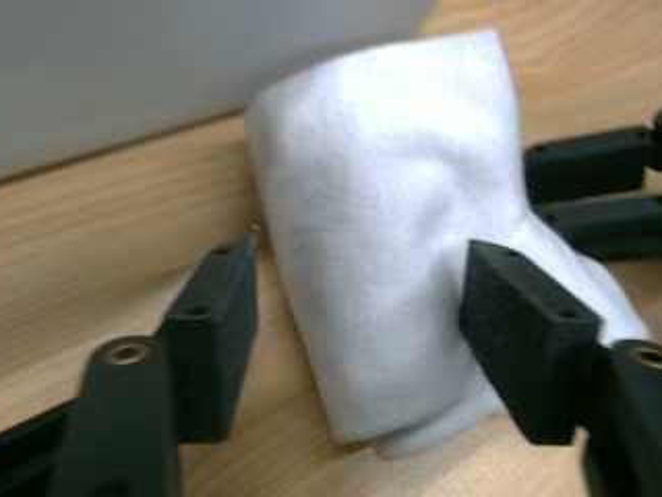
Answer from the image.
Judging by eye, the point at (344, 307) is 9.2 centimeters from the camera.
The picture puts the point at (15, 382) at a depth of 9.4 centimeters.
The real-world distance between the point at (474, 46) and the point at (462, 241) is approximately 4.9 centimeters.
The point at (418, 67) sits 10.1 centimeters from the camera.
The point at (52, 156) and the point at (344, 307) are 8.2 centimeters apart.
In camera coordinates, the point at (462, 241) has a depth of 10.3 centimeters.
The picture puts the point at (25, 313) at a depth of 10.0 centimeters.
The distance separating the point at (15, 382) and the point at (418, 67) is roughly 11.3 centimeters.
